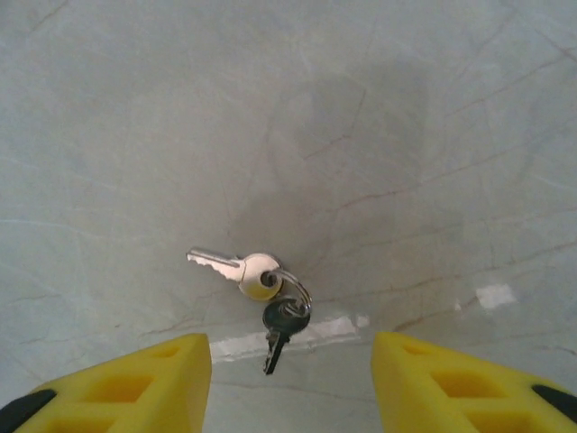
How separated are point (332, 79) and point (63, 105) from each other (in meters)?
0.077

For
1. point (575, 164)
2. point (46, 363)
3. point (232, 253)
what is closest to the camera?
point (575, 164)

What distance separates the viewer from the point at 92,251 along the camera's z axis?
114mm

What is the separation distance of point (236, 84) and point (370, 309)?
7.1cm

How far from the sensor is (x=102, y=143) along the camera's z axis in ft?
0.336

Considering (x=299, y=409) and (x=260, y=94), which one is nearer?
(x=260, y=94)

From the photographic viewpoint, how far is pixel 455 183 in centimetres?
8.6

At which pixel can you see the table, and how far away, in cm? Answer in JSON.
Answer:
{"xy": [424, 126], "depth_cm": 8.4}

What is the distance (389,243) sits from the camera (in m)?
0.093

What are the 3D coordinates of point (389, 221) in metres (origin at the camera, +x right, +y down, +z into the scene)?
(0.027, 0.001, 0.091)

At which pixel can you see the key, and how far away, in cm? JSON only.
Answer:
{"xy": [221, 262], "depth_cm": 10.5}

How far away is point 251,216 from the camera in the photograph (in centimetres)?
9.9

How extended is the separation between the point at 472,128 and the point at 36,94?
11.9cm

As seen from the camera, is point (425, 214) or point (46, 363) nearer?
point (425, 214)

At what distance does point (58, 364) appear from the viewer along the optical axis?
132 mm

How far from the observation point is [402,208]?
0.295 ft

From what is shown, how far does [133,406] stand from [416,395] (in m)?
0.050

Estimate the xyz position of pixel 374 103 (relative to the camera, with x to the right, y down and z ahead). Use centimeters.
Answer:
(2.2, -2.7, 8.4)

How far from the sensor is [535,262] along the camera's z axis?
0.285 ft
